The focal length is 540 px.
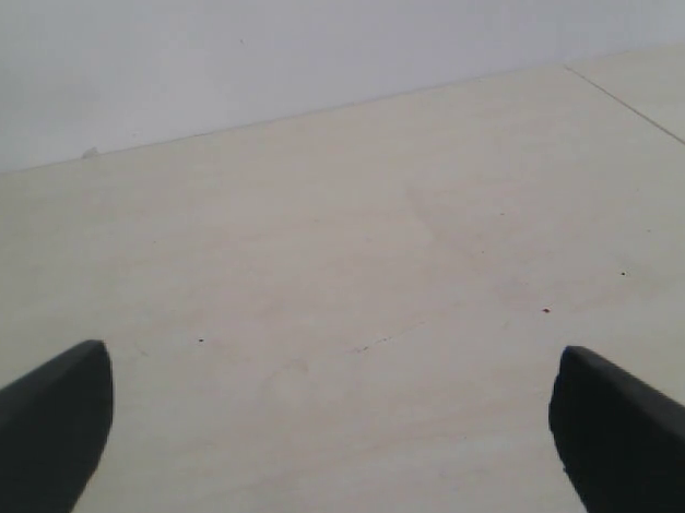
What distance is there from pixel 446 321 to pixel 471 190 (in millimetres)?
162

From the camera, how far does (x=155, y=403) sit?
336mm

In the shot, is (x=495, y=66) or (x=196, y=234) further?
(x=495, y=66)

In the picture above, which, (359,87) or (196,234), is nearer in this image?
(196,234)

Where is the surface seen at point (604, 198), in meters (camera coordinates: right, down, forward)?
(0.211, -0.047, 0.435)

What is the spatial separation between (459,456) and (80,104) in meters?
0.56

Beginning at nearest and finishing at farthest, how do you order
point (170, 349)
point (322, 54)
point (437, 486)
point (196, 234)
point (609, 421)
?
point (609, 421), point (437, 486), point (170, 349), point (196, 234), point (322, 54)

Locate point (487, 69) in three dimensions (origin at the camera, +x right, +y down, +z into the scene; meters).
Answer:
(0.180, -0.232, 0.661)

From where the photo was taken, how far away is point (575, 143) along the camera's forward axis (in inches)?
20.09

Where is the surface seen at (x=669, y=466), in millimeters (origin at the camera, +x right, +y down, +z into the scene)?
(45, 29, 76)

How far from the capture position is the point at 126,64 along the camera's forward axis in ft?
1.93

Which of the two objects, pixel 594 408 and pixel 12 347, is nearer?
pixel 594 408

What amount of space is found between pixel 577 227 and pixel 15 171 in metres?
0.62

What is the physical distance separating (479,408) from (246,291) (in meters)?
0.19

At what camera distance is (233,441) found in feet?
1.00

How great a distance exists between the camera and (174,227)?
0.50m

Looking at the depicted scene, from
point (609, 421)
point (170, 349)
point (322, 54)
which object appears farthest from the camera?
point (322, 54)

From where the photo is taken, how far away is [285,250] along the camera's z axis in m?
0.44

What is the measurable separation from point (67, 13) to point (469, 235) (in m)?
0.46

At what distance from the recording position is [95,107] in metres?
0.61

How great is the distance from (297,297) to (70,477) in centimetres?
30.4

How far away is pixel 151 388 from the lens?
0.35 meters

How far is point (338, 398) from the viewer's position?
12.50 inches
